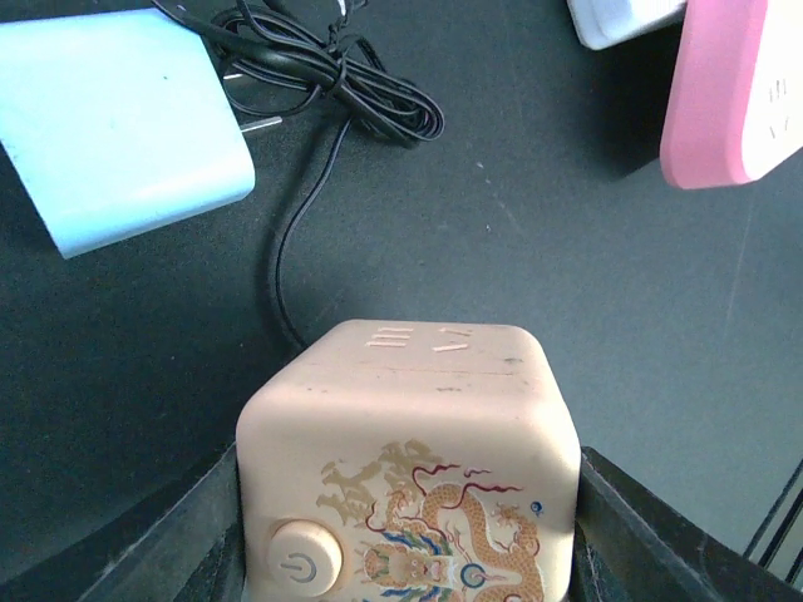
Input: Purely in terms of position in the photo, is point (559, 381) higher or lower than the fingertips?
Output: higher
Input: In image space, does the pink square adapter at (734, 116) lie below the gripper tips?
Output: no
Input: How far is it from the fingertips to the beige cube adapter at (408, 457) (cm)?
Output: 2.6 cm
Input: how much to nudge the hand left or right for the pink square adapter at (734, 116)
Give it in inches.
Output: right by 4.6 in
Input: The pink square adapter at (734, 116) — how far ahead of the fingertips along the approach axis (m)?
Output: 0.116 m
